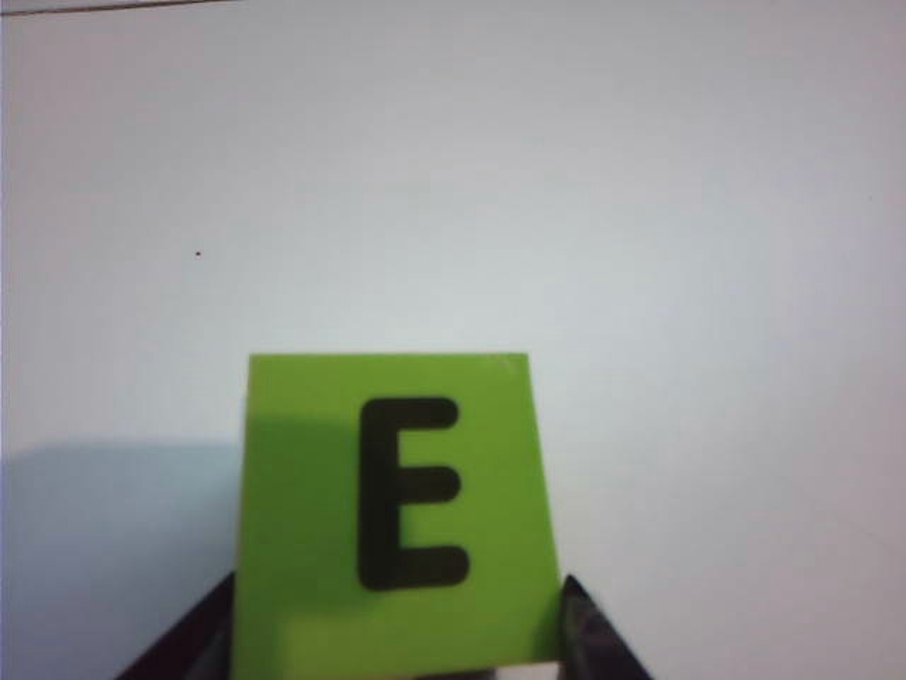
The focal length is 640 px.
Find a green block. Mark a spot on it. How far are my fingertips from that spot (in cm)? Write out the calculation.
Where the fingertips would meet: at (402, 599), depth: about 9.5 cm
Green block: at (334, 602), depth: about 9.4 cm
Forward = object depth - fingertip depth = 9.4 - 9.5 = -0.1 cm
Right of the fingertips: about -1.0 cm
Down from the fingertips: about 0.0 cm
Straight-line distance = sqrt(forward^2 + right^2 + down^2) = sqrt((-0.1)^2 + (-1.0)^2 + 0.0^2) = 1.0 cm
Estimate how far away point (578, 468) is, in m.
0.164
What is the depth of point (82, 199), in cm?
17.5
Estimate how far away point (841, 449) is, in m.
0.178
